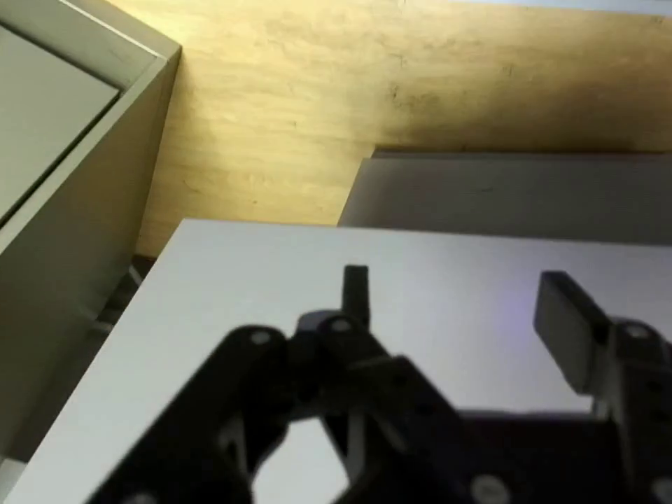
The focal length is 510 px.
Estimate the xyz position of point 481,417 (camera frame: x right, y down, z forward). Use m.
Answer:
(0.028, 0.031, 0.096)

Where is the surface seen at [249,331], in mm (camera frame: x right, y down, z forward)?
(-20, 18, 117)

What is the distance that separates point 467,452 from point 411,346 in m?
0.181

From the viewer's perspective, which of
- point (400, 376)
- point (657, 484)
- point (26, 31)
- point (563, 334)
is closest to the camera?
point (657, 484)

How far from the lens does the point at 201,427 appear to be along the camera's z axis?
8.9 centimetres

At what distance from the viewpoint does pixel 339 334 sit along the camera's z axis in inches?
4.73

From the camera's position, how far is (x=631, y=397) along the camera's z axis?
0.090m

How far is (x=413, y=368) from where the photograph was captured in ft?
0.323

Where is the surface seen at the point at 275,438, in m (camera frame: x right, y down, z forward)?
(-0.014, 0.043, 0.118)

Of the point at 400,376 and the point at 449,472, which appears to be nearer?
the point at 449,472

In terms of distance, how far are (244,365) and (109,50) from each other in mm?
568

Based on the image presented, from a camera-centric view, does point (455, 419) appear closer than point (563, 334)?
Yes

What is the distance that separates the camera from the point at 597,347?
0.409ft

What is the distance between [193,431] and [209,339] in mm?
187

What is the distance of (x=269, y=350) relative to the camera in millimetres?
112

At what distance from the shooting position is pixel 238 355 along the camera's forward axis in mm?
110

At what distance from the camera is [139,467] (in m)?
0.081

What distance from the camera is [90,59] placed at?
1.812 ft

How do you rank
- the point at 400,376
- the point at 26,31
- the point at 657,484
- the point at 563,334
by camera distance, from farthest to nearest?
the point at 26,31, the point at 563,334, the point at 400,376, the point at 657,484

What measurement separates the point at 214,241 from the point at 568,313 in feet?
0.745

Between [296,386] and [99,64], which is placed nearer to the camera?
[296,386]

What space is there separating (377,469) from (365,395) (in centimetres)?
1.4

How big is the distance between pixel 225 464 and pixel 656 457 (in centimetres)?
6.5
